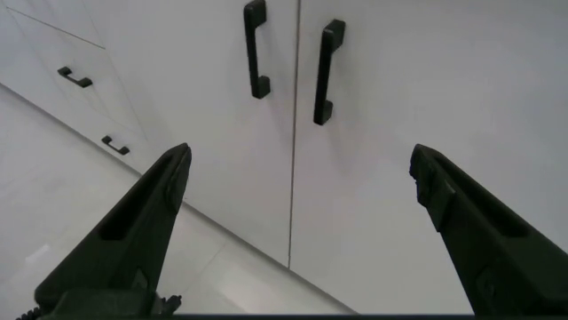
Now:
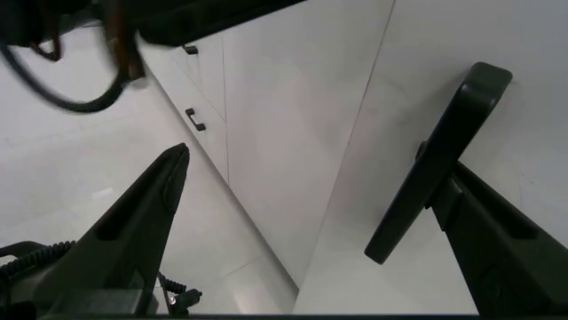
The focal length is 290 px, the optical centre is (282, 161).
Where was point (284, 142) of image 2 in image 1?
[205, 140]
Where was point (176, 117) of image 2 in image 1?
[94, 149]
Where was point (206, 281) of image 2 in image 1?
[186, 282]
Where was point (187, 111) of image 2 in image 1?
[104, 140]
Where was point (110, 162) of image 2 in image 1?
[41, 218]
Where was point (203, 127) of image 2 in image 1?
[126, 150]
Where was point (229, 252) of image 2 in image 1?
[197, 250]
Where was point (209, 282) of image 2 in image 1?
[189, 282]
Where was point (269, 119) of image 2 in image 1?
[185, 125]
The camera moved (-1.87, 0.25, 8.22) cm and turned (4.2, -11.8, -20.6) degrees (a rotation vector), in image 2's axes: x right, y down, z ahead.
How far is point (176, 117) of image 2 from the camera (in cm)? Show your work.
Match in image 1: (94, 149)
Lens distortion: small
Without the rotation = (94, 149) rotated by (-4.2, 11.8, 20.6) degrees = (180, 121)
Parallax in x = 180 - 176 = 4 px, too small to triangulate
Depth: about 109.1 cm
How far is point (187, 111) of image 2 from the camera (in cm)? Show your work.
Match in image 1: (104, 140)
Lens distortion: small
Without the rotation = (104, 140) rotated by (-4.2, 11.8, 20.6) degrees = (191, 117)
Parallax in y = 117 - 111 = 6 px, too small to triangulate
Depth: about 82.6 cm
